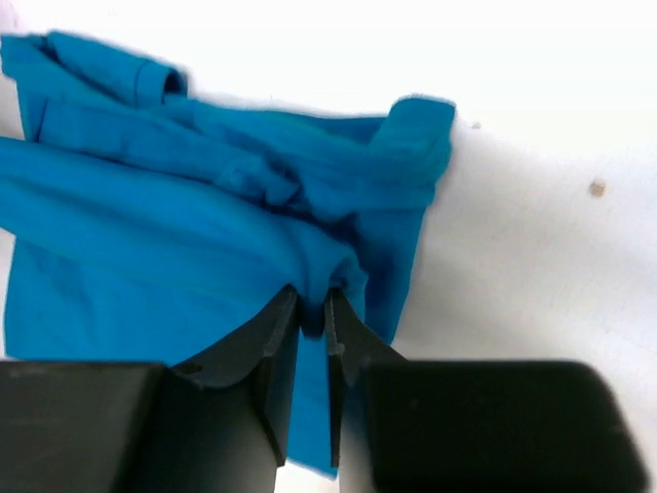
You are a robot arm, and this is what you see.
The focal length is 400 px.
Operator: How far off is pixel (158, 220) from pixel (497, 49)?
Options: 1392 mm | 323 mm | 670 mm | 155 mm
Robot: 155 mm
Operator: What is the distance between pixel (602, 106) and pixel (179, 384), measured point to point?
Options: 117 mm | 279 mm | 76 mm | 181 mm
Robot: 181 mm
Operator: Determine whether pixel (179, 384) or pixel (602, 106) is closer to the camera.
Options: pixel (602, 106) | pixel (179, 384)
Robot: pixel (179, 384)
